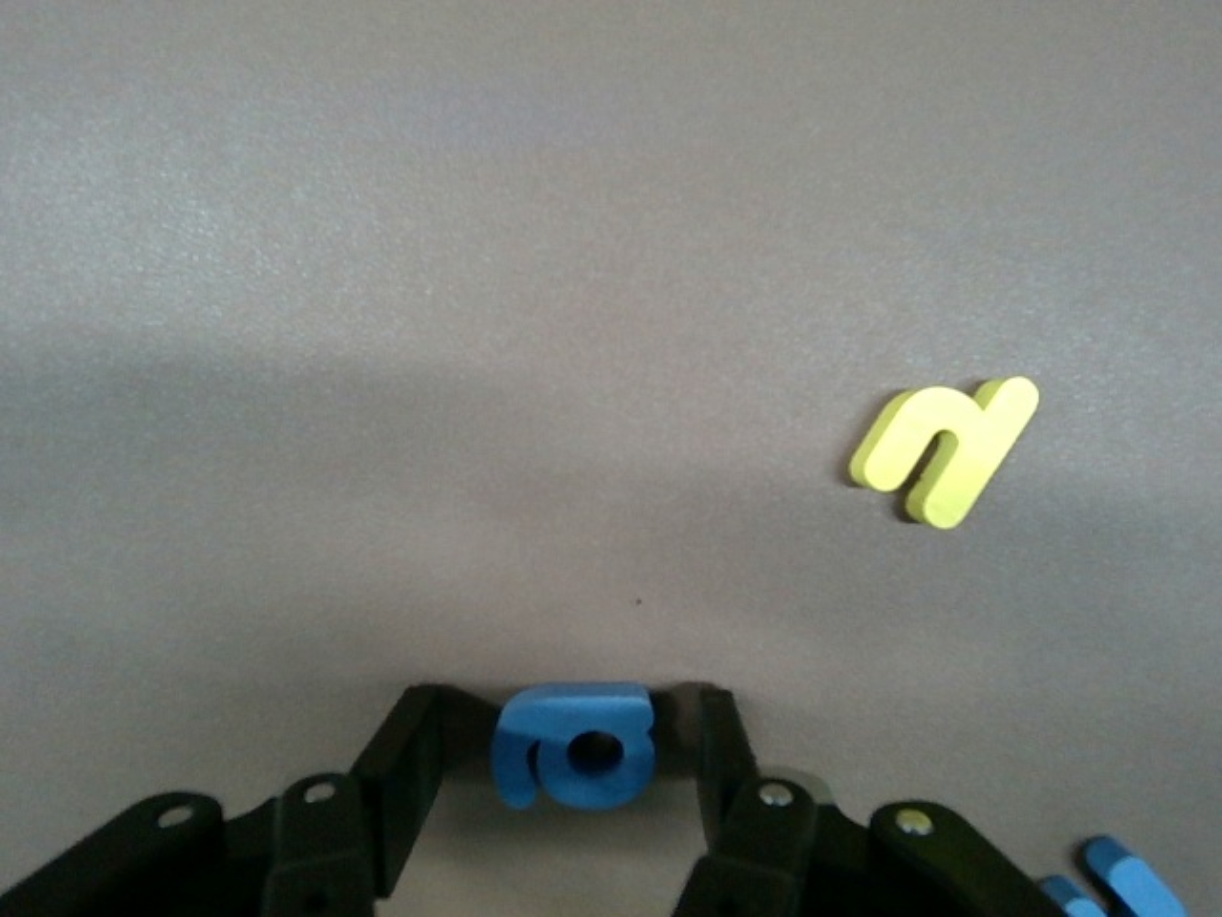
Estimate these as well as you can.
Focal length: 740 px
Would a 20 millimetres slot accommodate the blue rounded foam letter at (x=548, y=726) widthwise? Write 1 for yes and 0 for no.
0
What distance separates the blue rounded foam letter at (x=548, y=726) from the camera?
It's roughly 147 millimetres from the lens.
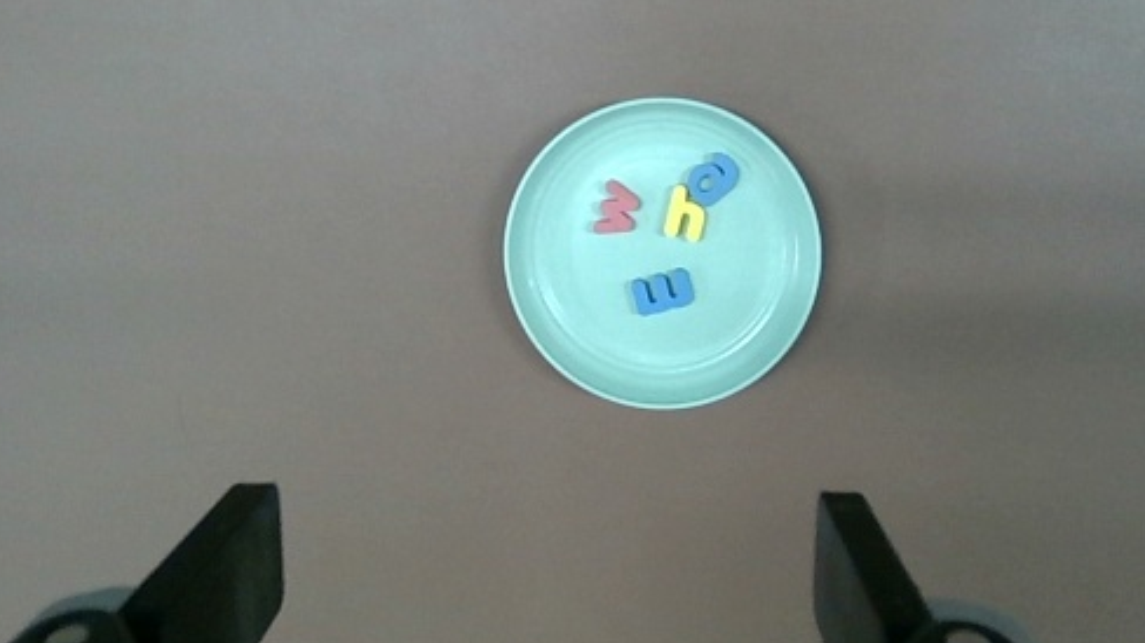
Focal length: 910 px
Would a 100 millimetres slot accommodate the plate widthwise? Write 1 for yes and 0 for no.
0
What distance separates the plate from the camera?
It's roughly 594 millimetres from the lens.
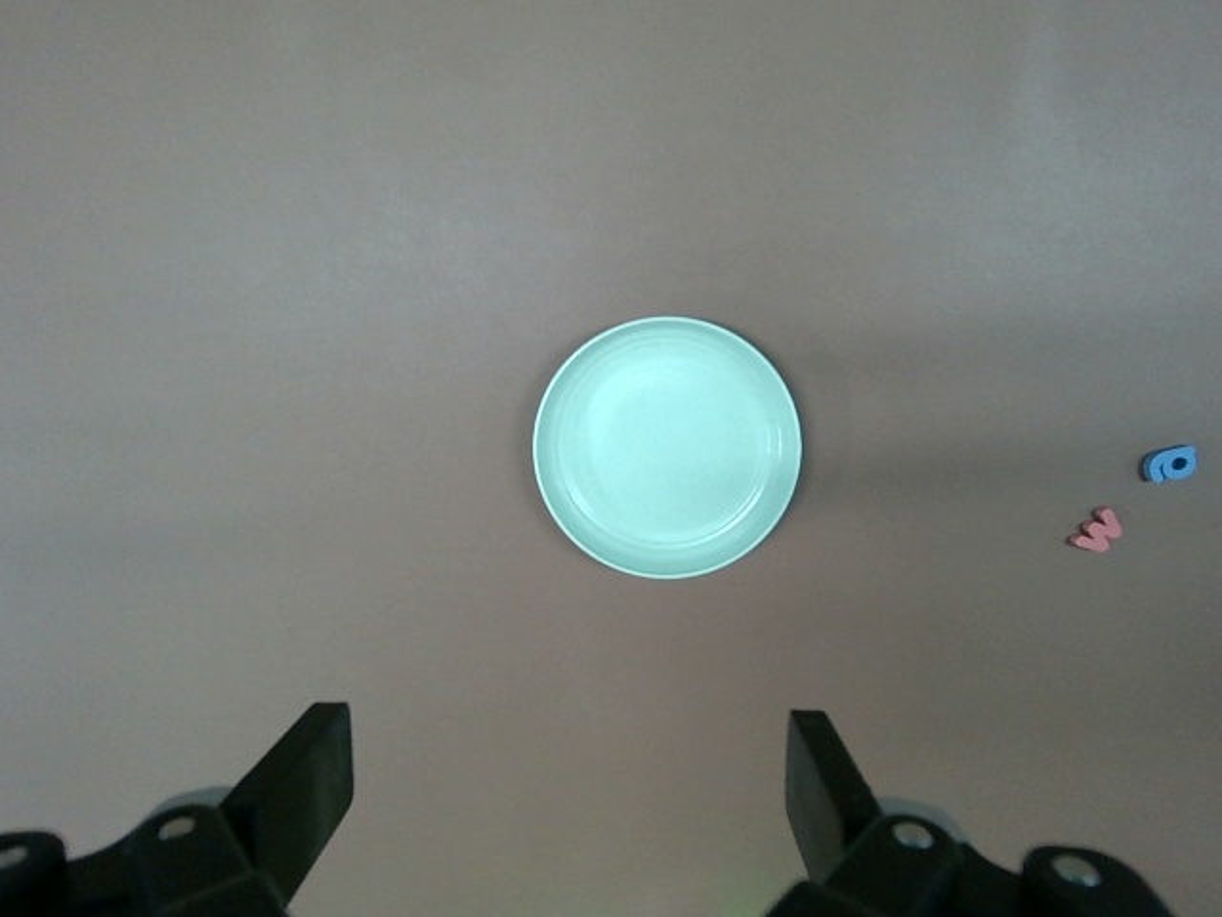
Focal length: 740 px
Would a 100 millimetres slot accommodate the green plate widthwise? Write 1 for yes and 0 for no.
0
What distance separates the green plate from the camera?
It's roughly 571 millimetres from the lens.
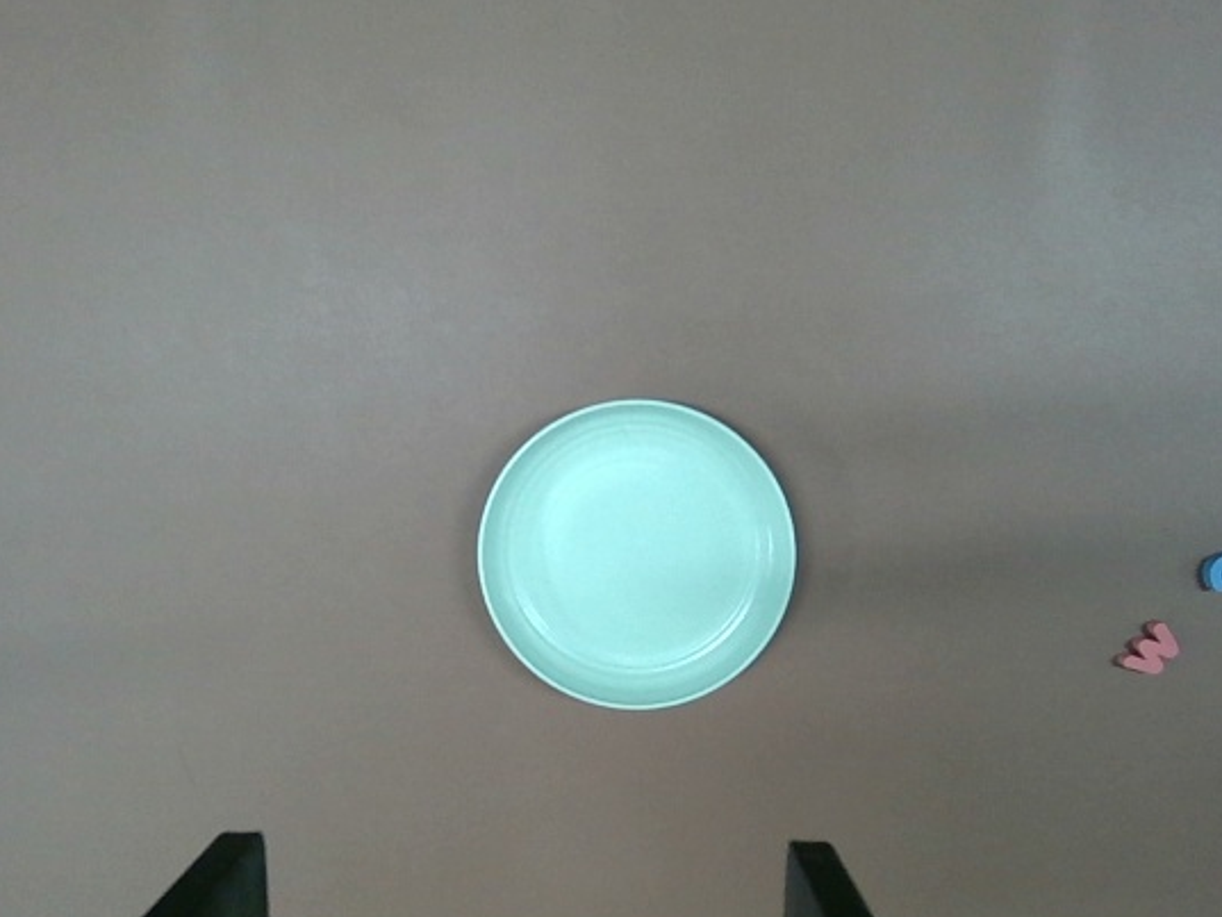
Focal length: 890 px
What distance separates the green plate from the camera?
It's roughly 577 millimetres from the lens.
